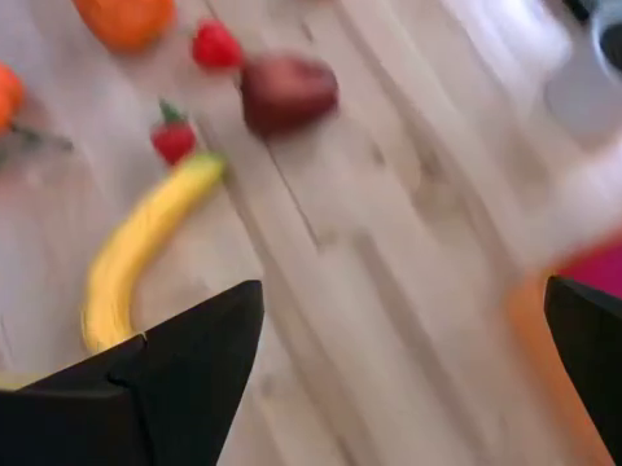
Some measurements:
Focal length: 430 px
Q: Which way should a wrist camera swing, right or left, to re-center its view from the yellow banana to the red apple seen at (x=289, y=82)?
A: right
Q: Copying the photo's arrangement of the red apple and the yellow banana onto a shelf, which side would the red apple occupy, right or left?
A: right
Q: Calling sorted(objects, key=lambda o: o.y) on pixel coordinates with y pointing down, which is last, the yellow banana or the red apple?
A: the yellow banana
